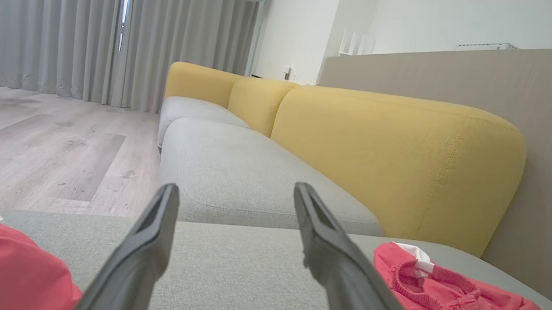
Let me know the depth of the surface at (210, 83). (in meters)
Its depth is about 2.751 m.
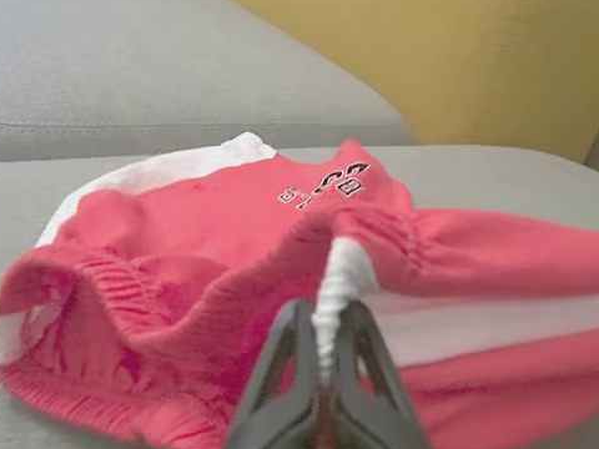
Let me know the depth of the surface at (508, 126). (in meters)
Its depth is about 0.819 m.
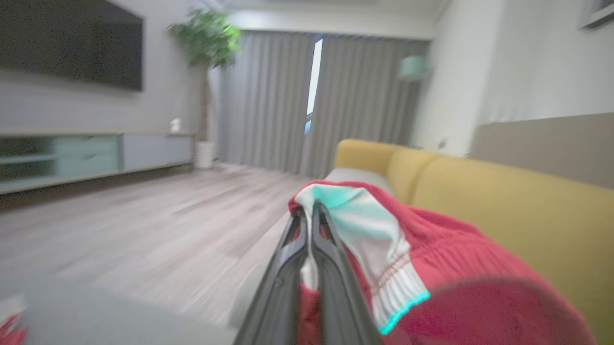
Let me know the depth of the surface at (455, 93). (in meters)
Its depth is about 1.878 m.
